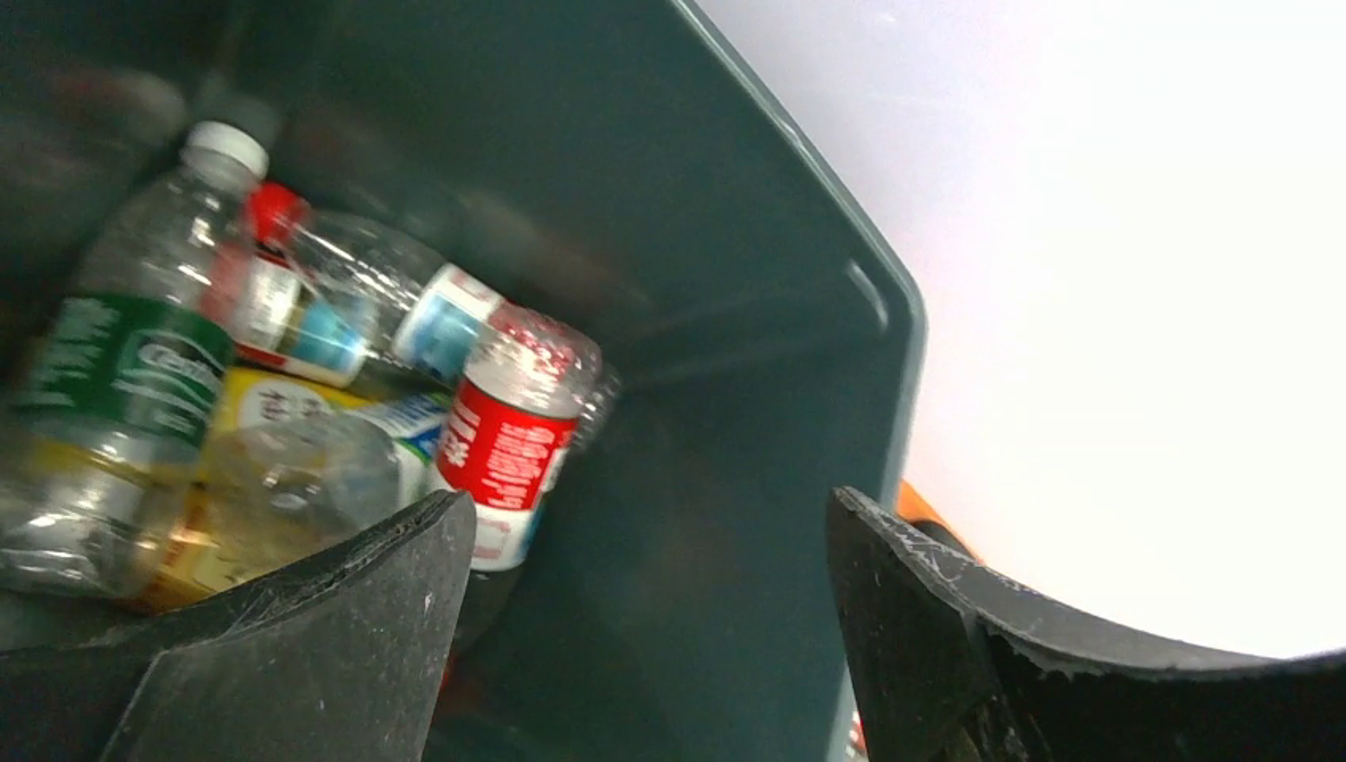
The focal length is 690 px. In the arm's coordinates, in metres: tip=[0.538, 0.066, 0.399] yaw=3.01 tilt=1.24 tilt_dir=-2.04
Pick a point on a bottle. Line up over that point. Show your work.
Bottle: at (115, 404)
Going straight down, the gripper lands at: (286, 534)
Gap right in the image ≈ -0.077 m
Gap up in the image ≈ 0.049 m
Image right, in the arm's axes = (cos(yaw), sin(yaw)) = (cos(3.01), sin(3.01)) = (-0.991, 0.131)
Image up, in the arm's axes = (-sin(yaw), cos(yaw)) = (-0.131, -0.991)
Move = gap right * image right + gap up * image up = -0.077 * (-0.991, 0.131) + 0.049 * (-0.131, -0.991) = (0.070, -0.059) m
Target = tip + move = (0.538, 0.066) + (0.070, -0.059) = (0.608, 0.007) m
Length of the move = sqrt(0.070^2 + (-0.059)^2) = 0.092 m
Already lined up (within 0.02 m)? 0.092 >= 0.02, so no
